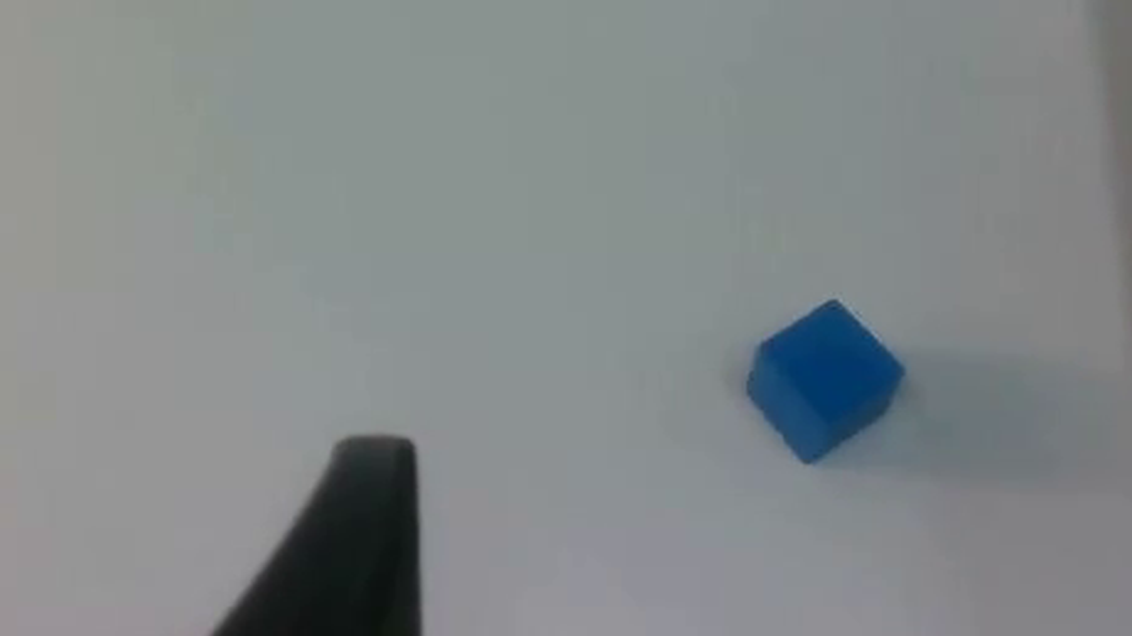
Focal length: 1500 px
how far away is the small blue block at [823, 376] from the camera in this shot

41.6 centimetres.

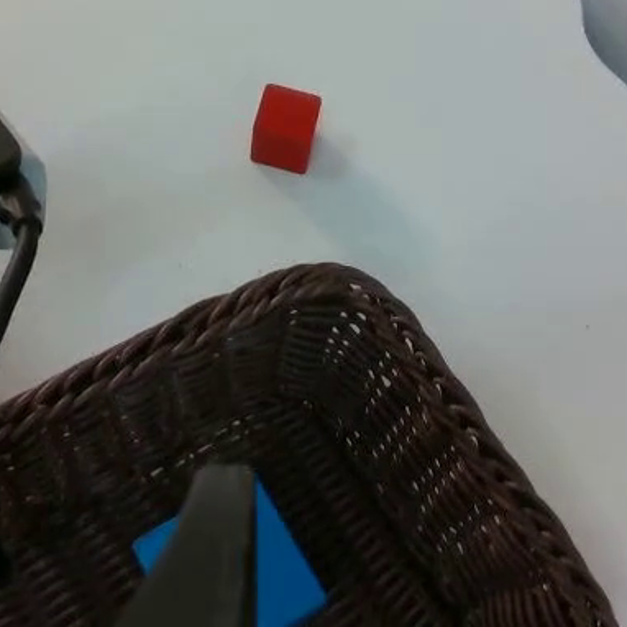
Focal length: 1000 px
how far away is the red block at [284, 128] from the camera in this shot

47.1 centimetres.

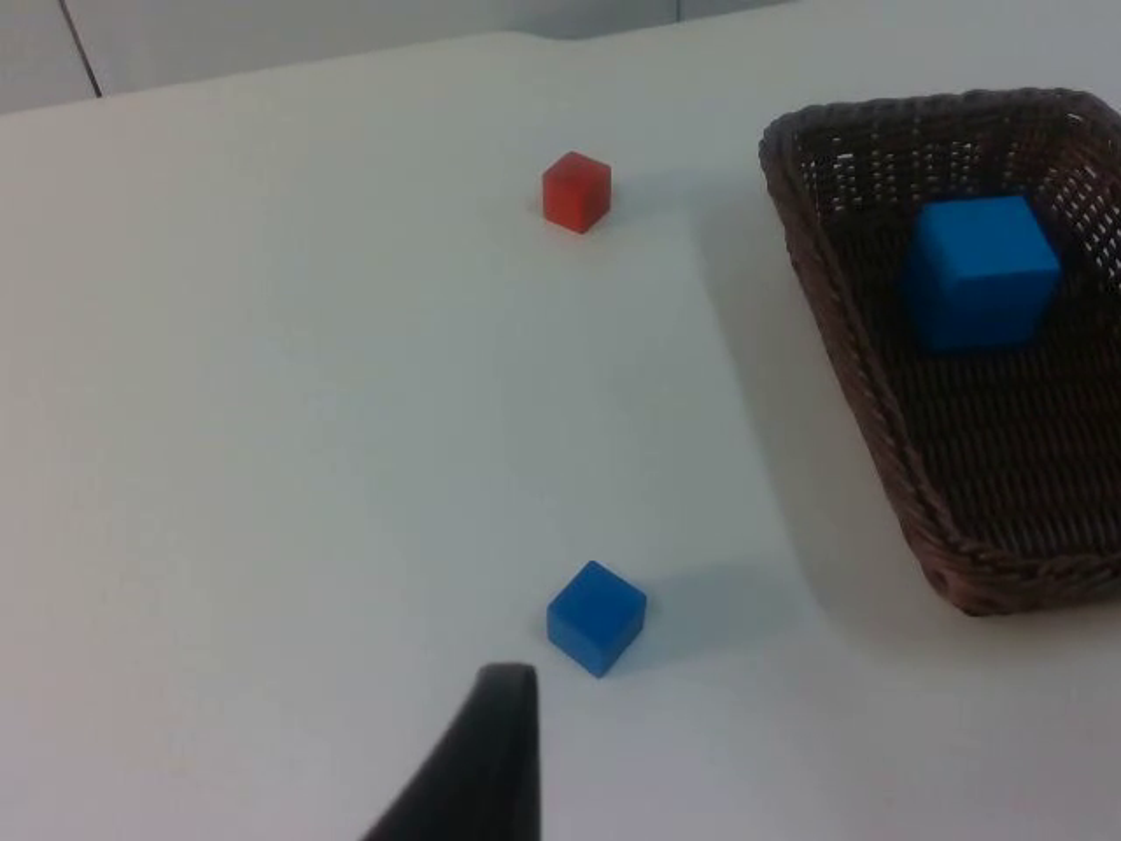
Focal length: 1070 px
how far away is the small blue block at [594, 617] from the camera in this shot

41.7 centimetres.

